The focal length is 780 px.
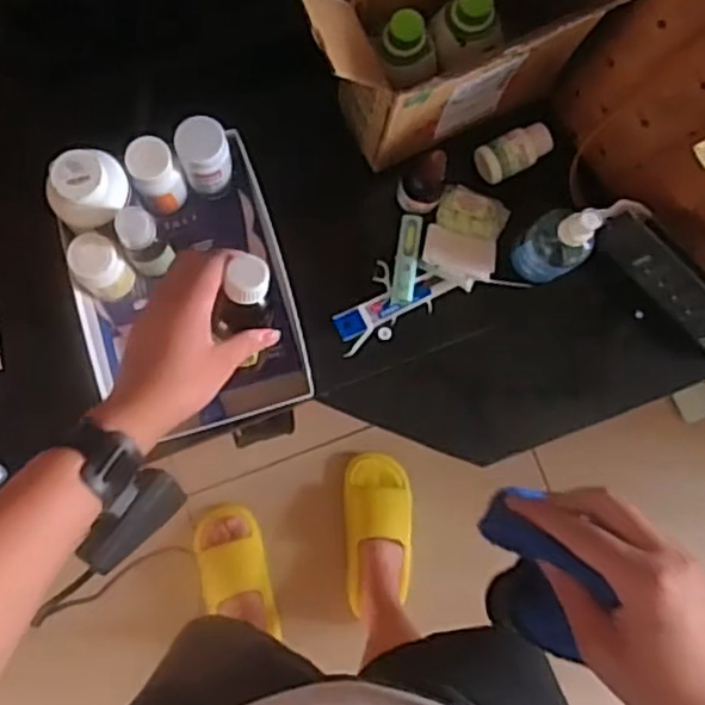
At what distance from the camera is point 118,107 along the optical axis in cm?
77.8

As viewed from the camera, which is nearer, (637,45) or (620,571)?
(620,571)

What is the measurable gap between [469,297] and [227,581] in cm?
63.3

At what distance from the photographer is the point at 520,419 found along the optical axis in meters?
0.826

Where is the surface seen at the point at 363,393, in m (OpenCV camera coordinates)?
(0.009, 0.040, 0.798)

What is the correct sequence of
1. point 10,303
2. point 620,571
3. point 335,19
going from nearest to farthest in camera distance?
point 620,571
point 335,19
point 10,303

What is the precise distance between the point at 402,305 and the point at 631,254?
0.229 m

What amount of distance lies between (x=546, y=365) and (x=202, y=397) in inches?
17.69

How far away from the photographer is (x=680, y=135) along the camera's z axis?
710 mm

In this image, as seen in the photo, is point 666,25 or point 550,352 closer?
point 666,25

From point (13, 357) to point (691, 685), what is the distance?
905 mm

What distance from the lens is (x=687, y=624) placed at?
39.9cm

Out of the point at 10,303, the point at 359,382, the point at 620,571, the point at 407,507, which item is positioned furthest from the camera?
the point at 407,507

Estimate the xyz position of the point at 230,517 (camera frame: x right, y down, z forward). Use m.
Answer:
(-0.200, 0.266, 1.272)

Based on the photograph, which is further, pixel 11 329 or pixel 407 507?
pixel 407 507

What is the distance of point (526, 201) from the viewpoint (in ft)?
2.744

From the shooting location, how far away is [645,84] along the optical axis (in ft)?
2.307

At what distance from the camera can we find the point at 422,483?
1288 mm

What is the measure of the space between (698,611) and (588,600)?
50 millimetres

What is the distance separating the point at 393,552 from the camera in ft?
4.020

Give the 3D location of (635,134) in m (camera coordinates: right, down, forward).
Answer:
(0.260, -0.203, 0.737)

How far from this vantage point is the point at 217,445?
4.164 ft

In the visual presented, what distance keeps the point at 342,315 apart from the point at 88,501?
419 millimetres
